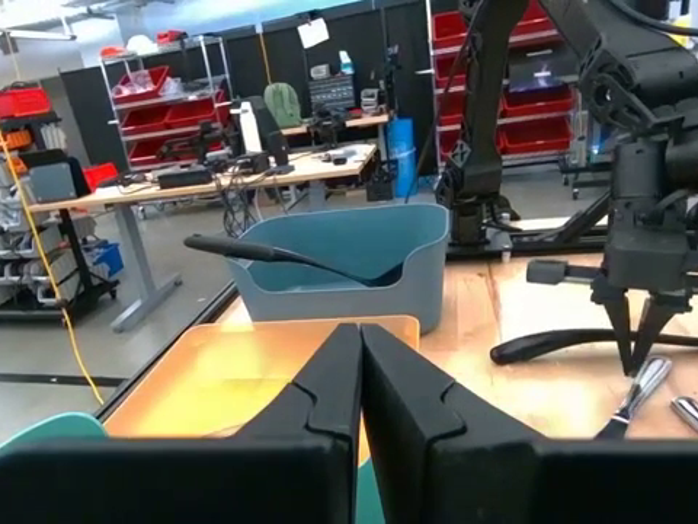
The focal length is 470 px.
- 3D distance between pixel (355, 275) and pixel (122, 73): 4.94 m.
- pixel (122, 73) or pixel (355, 275) nearer camera: Pixel (355, 275).
- lens-to-pixel (404, 70) distance: 4.16 m.
- distance from camera to pixel (76, 374): 2.28 m.
- camera proximity pixel (516, 427) vs pixel (125, 422): Pixel (516, 427).
- estimated depth of pixel (53, 253): 2.75 m.
- 3D distance between pixel (53, 253) and pixel (76, 374): 0.89 m.
